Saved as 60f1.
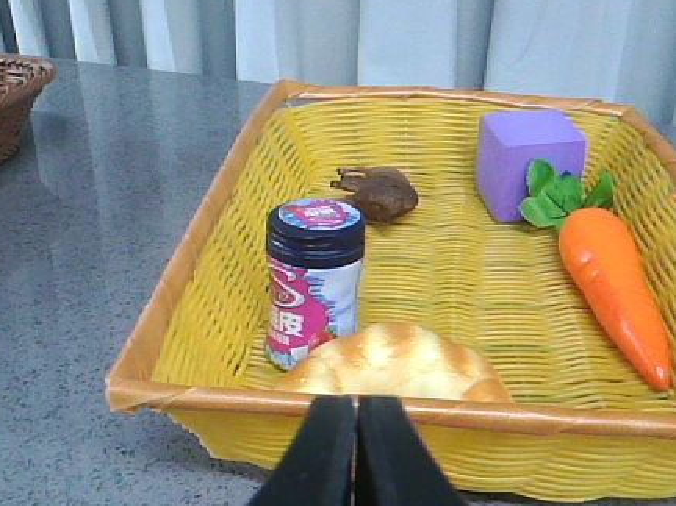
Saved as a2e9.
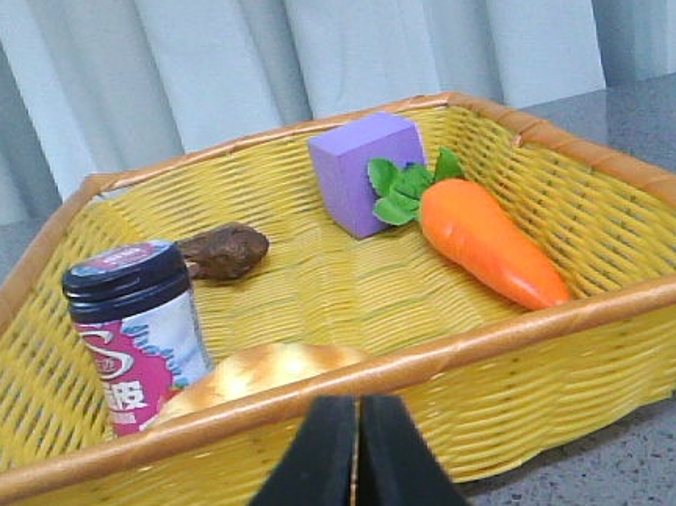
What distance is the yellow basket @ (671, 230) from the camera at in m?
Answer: It's 0.288 m away.
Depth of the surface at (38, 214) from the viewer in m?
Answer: Roughly 0.802 m.
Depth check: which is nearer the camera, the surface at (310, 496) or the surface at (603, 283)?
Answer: The nearer one is the surface at (310, 496).
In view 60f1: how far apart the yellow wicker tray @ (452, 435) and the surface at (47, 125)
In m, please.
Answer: They're about 0.520 m apart.
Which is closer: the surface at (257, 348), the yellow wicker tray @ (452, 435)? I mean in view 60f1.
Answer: The yellow wicker tray @ (452, 435) is closest.
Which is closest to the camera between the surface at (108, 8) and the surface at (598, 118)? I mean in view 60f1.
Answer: The surface at (598, 118) sits closer.
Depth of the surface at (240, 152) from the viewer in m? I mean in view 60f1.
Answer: About 0.471 m from the camera.
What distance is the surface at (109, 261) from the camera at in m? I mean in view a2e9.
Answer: Somewhere near 0.310 m.
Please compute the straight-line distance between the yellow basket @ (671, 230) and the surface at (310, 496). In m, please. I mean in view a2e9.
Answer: approx 0.245 m
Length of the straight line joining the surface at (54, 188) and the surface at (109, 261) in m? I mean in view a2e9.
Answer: Roughly 0.518 m.
